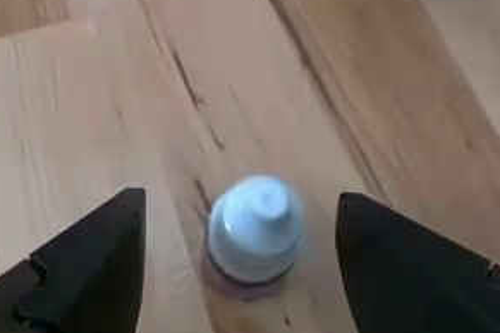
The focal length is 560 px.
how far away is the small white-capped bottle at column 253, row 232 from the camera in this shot 3 inches
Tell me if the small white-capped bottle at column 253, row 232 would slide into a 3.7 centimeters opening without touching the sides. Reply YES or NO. YES
